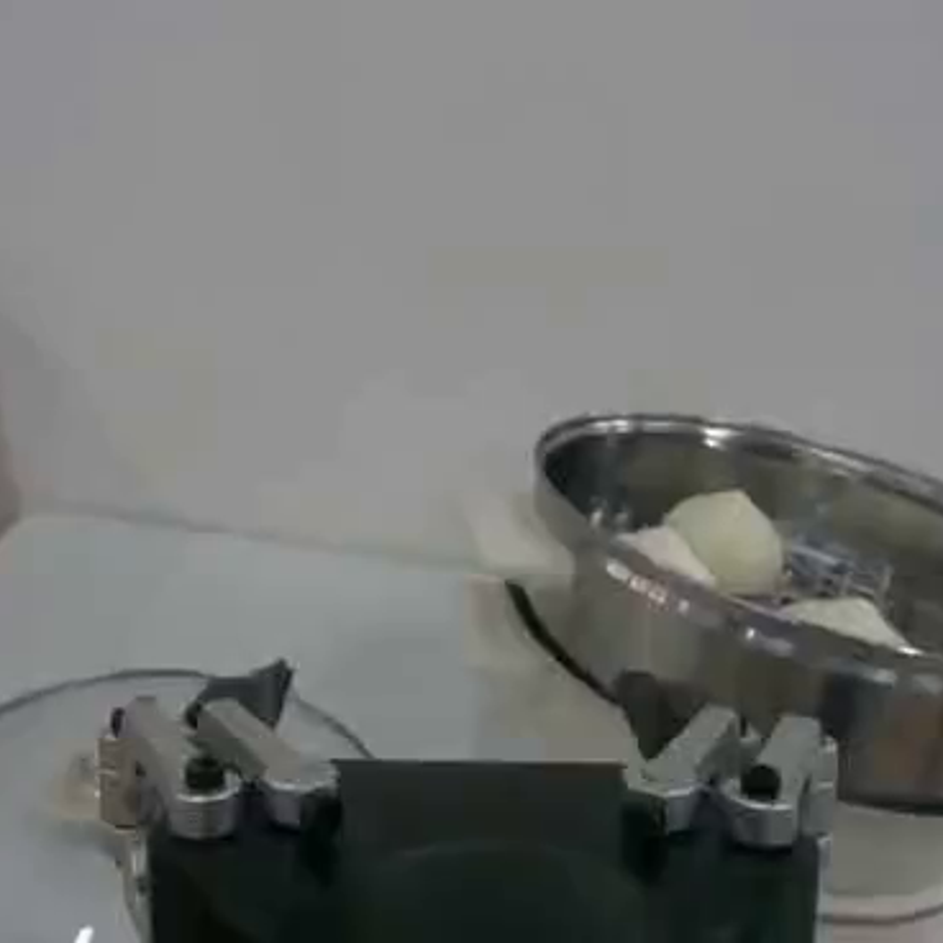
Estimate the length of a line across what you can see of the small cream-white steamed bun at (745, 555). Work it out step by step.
Actual size ≈ 6.8 cm
Edges: (697, 498), (772, 588)
Size in pixels = sqrt((772 - 697)^2 + (588 - 498)^2) = 117 px
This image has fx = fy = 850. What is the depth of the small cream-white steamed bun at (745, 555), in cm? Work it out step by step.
Distance = focal length * actual size / size in pixels = 850 * 6.8 / 117 = 49.4 cm
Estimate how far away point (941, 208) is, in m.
0.646
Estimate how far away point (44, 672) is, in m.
0.577
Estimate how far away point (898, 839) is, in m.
0.350
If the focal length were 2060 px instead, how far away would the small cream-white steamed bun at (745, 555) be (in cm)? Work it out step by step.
Distance = focal length * actual size / size in pixels = 2060 * 6.8 / 117 = 119.7 cm
